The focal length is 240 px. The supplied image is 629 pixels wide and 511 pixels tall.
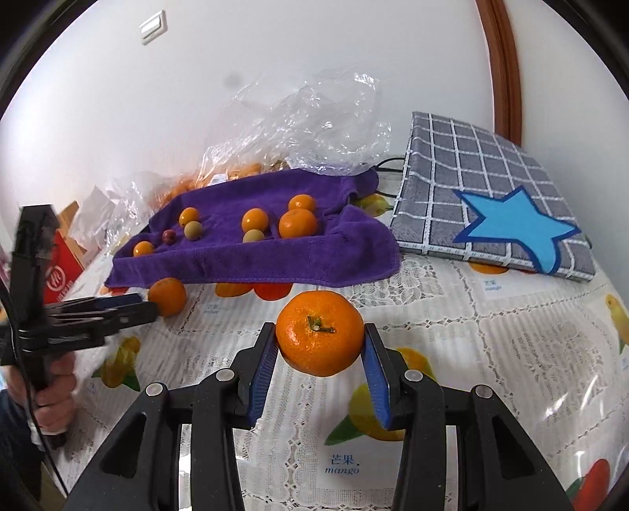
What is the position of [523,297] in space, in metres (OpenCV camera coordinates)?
(0.169, 0.025, 0.147)

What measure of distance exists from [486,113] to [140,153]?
93.7 cm

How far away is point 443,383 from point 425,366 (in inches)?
0.67

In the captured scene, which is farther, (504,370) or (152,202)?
(152,202)

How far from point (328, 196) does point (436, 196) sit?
147 mm

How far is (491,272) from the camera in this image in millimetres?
174

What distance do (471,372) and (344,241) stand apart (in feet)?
0.44

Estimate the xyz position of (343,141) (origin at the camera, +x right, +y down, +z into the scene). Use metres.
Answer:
(0.038, -0.198, 0.343)

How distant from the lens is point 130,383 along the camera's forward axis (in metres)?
0.15

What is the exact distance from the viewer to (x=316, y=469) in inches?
3.71

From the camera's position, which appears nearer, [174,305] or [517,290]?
[517,290]

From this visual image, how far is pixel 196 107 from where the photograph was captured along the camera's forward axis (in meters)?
0.44

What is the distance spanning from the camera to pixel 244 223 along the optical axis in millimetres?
267

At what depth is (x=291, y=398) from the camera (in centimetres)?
13.2

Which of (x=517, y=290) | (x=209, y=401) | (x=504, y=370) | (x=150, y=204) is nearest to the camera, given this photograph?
(x=209, y=401)

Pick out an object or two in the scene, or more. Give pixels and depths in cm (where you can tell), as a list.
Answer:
- clear plastic bag (307, 126)
- tablecloth (452, 315): 15.6 cm
- loose mandarin (167, 296): 19.2 cm
- blue star (495, 201): 22.2 cm
- red box (59, 271)
- purple towel (275, 260): 20.8 cm

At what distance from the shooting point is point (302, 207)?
272mm

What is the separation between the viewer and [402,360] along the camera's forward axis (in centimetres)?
8.7
